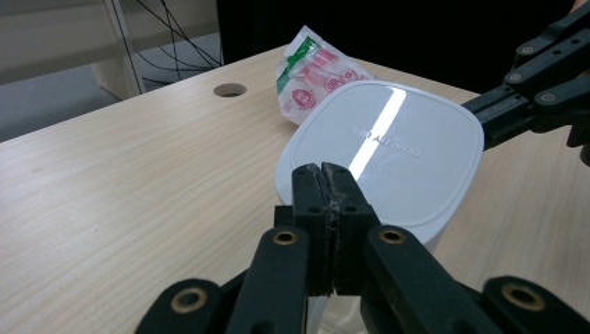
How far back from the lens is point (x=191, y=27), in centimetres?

164.0 cm

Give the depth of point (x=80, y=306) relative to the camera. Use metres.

0.195 m

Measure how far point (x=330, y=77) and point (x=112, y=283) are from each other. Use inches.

10.0 in

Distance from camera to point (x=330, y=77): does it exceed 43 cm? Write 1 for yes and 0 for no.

0

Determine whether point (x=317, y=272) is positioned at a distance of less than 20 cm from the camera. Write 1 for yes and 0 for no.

1

